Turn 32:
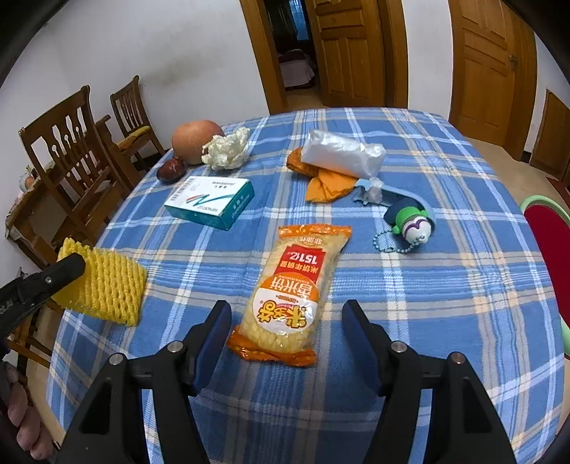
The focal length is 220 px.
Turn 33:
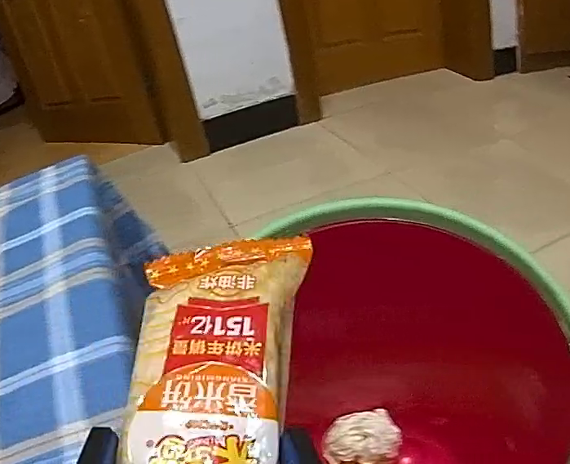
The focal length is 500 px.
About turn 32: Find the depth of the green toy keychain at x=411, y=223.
roughly 5.0 in
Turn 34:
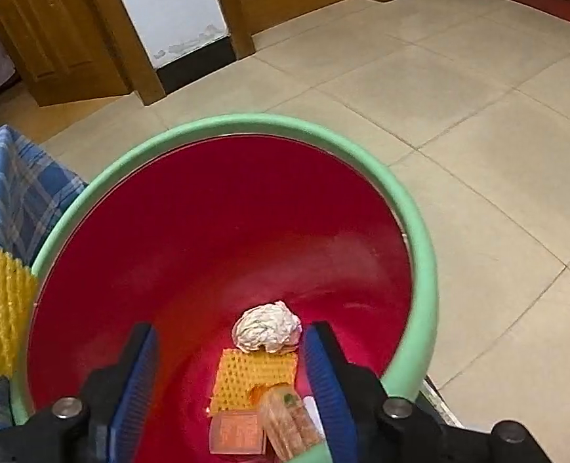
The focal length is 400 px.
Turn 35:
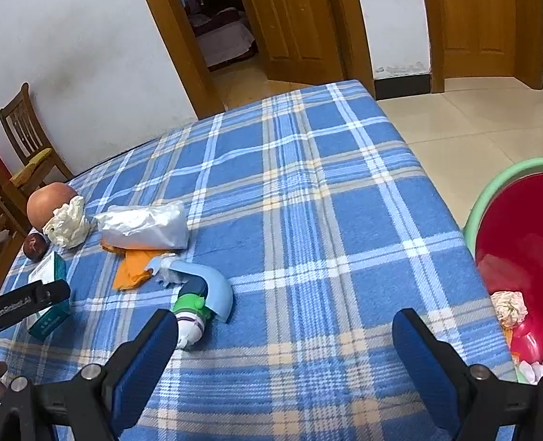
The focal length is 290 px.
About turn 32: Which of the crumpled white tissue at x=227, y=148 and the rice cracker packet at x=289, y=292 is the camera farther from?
the crumpled white tissue
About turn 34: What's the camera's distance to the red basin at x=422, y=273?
roughly 6.6 in
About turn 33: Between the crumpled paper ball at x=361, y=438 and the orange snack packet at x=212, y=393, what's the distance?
roughly 13.4 in
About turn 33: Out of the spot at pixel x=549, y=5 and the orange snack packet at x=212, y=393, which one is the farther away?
the spot at pixel x=549, y=5
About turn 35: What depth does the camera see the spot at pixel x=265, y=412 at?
roughly 4.7 in
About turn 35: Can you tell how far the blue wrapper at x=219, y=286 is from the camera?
roughly 6.4 in
